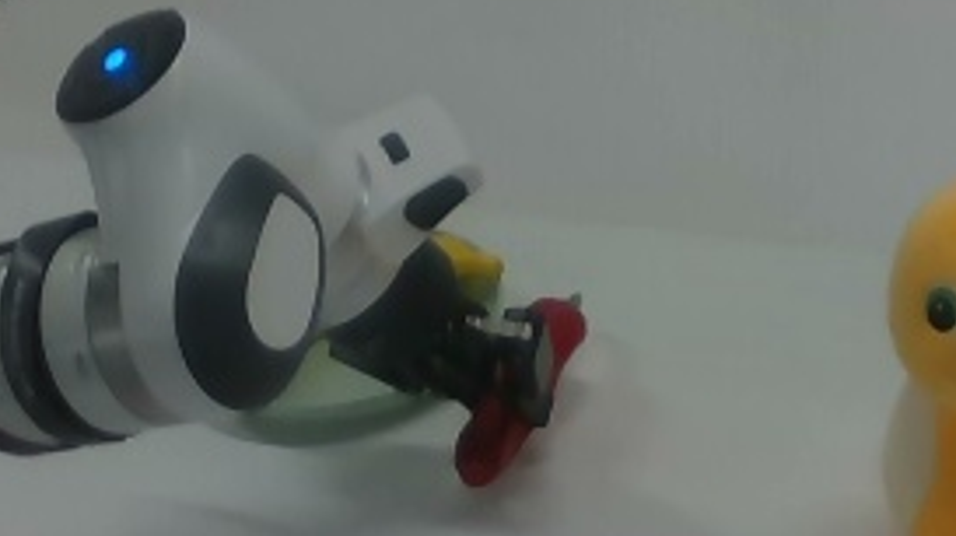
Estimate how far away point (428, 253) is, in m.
1.070
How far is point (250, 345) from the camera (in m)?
0.908
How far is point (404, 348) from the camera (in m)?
1.073
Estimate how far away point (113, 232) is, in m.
0.914
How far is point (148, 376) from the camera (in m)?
0.910
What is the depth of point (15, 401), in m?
0.945
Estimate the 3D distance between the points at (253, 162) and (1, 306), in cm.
12.9
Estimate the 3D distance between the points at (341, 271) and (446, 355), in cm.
11.5
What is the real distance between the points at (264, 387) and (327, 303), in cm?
10.7
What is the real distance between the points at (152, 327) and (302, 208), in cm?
9.3
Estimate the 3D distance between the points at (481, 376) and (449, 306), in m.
0.062
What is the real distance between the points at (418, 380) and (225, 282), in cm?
26.2
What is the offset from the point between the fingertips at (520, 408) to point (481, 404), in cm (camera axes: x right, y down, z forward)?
-2.2, -0.2, -0.5
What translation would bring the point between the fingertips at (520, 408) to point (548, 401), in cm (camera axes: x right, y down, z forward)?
1.5, -0.5, -2.2
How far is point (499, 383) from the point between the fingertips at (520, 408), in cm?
6.4
